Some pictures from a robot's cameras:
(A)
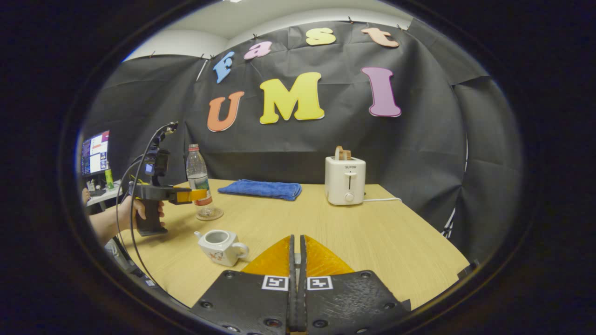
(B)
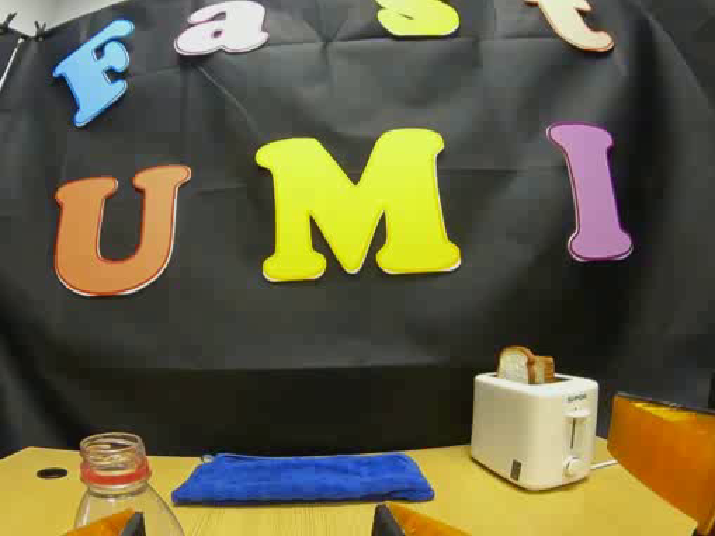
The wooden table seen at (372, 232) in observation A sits 294 mm from the camera.
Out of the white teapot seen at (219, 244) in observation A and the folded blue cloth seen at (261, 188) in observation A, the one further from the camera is the folded blue cloth.
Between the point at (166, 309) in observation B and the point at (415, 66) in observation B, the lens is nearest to the point at (166, 309) in observation B.
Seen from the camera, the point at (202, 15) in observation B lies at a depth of 897 mm.
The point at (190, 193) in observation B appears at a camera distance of 777 mm.
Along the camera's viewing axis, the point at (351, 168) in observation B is 819 mm out.
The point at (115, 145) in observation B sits 791 mm from the camera.
